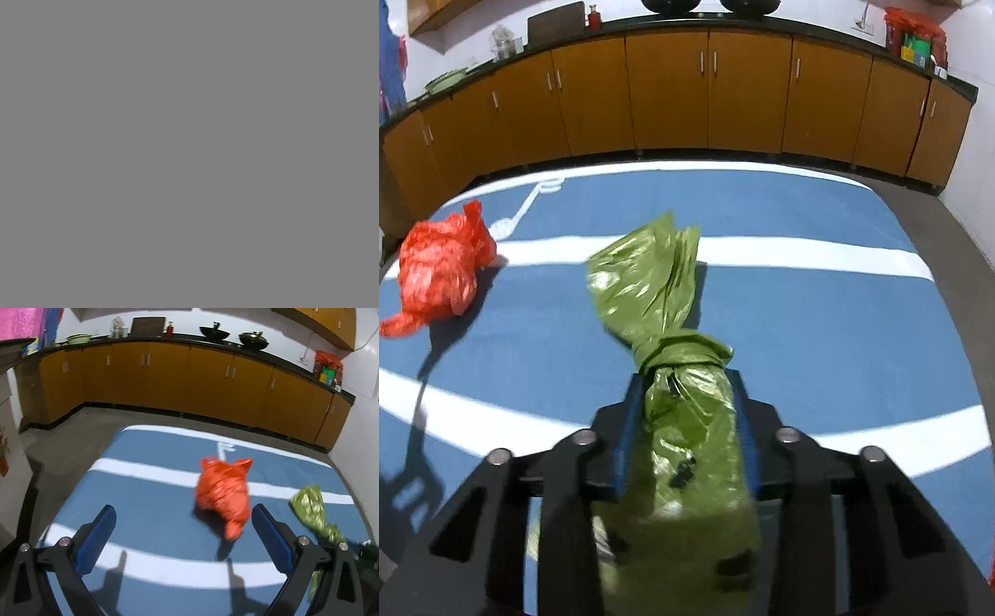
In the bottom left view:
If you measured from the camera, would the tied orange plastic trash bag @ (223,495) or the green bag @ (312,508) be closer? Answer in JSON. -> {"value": "tied orange plastic trash bag"}
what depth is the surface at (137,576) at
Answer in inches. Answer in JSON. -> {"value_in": 4.8}
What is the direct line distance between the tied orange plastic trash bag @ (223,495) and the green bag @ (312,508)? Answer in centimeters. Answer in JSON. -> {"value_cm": 15.4}
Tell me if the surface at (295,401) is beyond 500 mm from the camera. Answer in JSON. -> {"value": true}
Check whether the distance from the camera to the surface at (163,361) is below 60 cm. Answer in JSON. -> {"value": false}
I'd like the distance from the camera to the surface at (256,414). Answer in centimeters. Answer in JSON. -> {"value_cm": 144.0}
